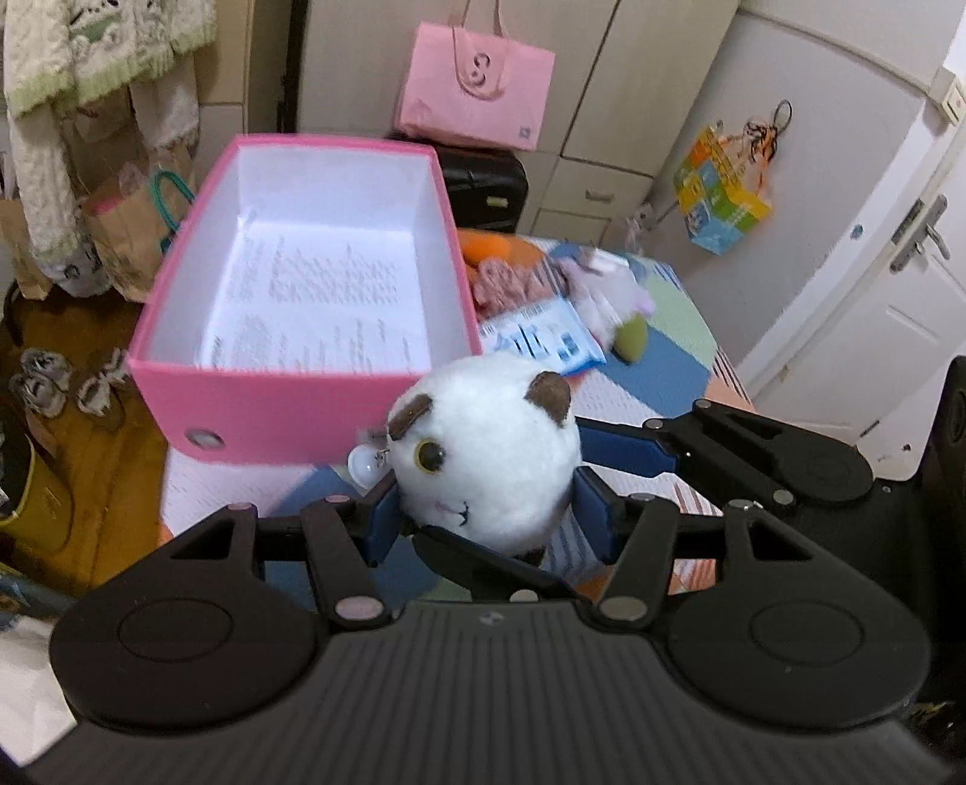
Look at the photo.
(1) quick q: the round white plush toy or the long pink box at (290, 417), which is smaller in real life?
Solution: round white plush toy
(2) In this photo, with respect to the long pink box at (290, 417), does the patchwork cloth at (665, 375) appear left or right?
Solution: right
(3) Moving the patchwork cloth at (665, 375) horizontally to reach the round white plush toy: right or left?
Solution: left
(4) which way does the patchwork cloth at (665, 375) move in the image to get to the pink bag at (477, 85), up or down?
Solution: up
(5) To bring the long pink box at (290, 417) over to the pink bag at (477, 85), does the robot need to move it down or up in the image?
Solution: up
(6) From the camera's view, compared with the long pink box at (290, 417), is the black suitcase at (483, 182) right or left?
Solution: right
